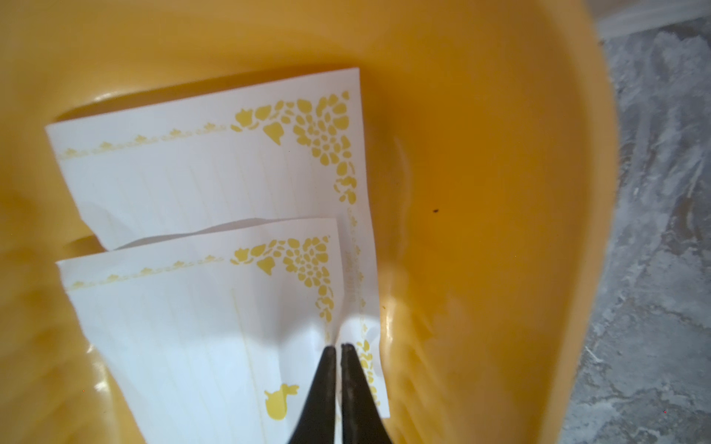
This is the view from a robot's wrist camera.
Input: Which way to the stationery paper at pixel column 211, row 326 from the tool tip, left or right?
1) left
2) right
Output: 1)
Input: From where this photo was taken, how far away is the stationery paper at pixel column 211, row 326?
1) 45.7 cm
2) 10.0 cm
3) 21.3 cm
4) 97.7 cm
Output: 2)
Input: Need the vertical delta between the gripper's pointing axis and the stationery paper at pixel column 211, row 326 in end-effector coordinates.
Output: 0.7 cm up.
